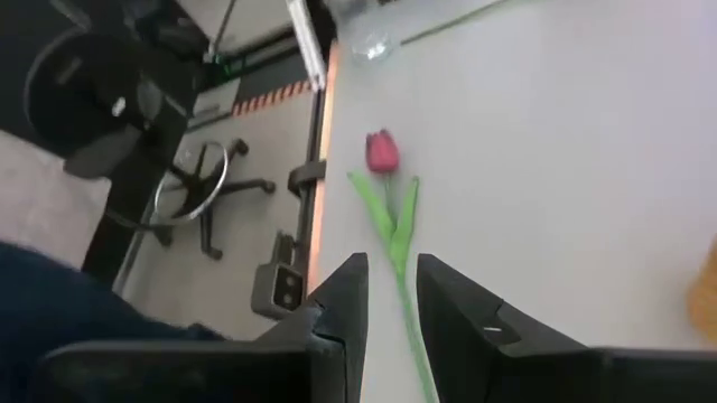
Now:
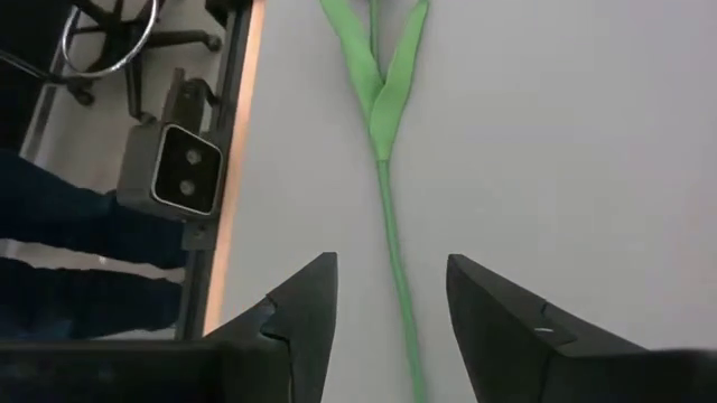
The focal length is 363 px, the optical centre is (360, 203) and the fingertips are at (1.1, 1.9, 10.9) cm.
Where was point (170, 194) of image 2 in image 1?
[280, 302]
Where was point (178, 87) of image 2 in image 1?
[279, 241]
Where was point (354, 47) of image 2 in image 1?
[378, 212]
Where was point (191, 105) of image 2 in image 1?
[286, 251]
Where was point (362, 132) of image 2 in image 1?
[386, 258]
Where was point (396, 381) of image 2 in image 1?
out of view
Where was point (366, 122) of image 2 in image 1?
[388, 251]
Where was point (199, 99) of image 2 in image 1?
[291, 246]
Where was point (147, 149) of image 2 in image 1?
[268, 278]
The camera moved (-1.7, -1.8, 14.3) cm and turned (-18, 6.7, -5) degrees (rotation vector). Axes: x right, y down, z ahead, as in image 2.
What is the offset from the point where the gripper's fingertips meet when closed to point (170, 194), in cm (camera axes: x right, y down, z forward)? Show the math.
Match in image 1: (280, 302)
Lens distortion: small
Without the rotation = (280, 302) rotated by (18, -6.7, 5) degrees = (234, 178)
Parallax in x = 234 − 170 = 64 px
Pixels from centre = 234 − 360 = -126 px
Depth = (focal length × move right − pixels from centre × move ahead) ÷ parallax = (363 × (-1.7) − (-126) × 14.3) ÷ 64 = (-617.1 − (-1801.8)) ÷ 64 = 1184.7 ÷ 64 = 18.5 cm
Right of the camera = (x − centre x) × depth ÷ focal length = (170 − 360) × 18.5 ÷ 363 = -9.7 cm
Down from the camera = (y − centre y) × depth ÷ focal length = (194 − 203) × 18.5 ÷ 363 = -0.5 cm
Offset = (right, down, depth) − fingertips = (-9.7, -0.5, 18.5) − (1.1, 1.9, 10.9) = (-10.8, -2.4, 7.6) cm
Would the fingertips close on that exact spot? no
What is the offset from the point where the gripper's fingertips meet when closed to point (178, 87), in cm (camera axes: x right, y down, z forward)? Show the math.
Match in image 1: (279, 241)
Lens distortion: small
Without the rotation = (279, 241) rotated by (18, -6.7, 5) degrees = (233, 115)
Parallax in x = 233 − 178 = 55 px
Pixels from centre = 233 − 360 = -127 px
Depth = (focal length × move right − pixels from centre × move ahead) ÷ parallax = (363 × (-1.7) − (-127) × 14.3) ÷ 55 = (-617.1 − (-1816.1)) ÷ 55 = 1199 ÷ 55 = 21.8 cm
Right of the camera = (x − centre x) × depth ÷ focal length = (178 − 360) × 21.8 ÷ 363 = -10.9 cm
Down from the camera = (y − centre y) × depth ÷ focal length = (87 − 203) × 21.8 ÷ 363 = -7.0 cm
Offset = (right, down, depth) − fingertips = (-10.9, -7.0, 21.8) − (1.1, 1.9, 10.9) = (-12.0, -8.9, 10.9) cm
Would the fingertips close on that exact spot? no
